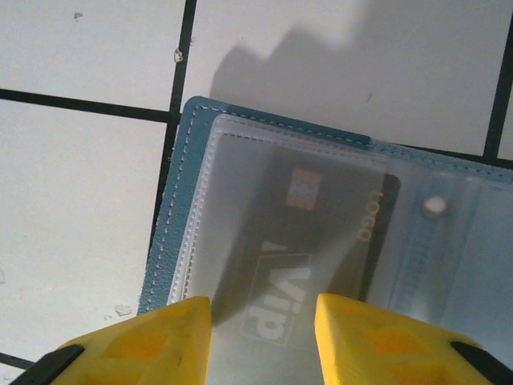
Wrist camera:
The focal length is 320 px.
Question: how far sideways is the sleeved card near [297, 240] from the tool tip
Answer: The left-right offset of the sleeved card near [297, 240] with respect to the end effector is 1.1 cm to the right.

Question: Moving forward 3 cm along where it's aimed, does the hand stay short of the sleeved card near [297, 240]? Answer yes or no.
Answer: No

Question: Operator question: is the sleeve near [208, 201] to the gripper's left in this view? Answer yes or no.
Answer: Yes

Question: Would the gripper still be short of the sleeve near [208, 201] after advancing 6 cm in the direction it points? Answer yes or no.
Answer: No

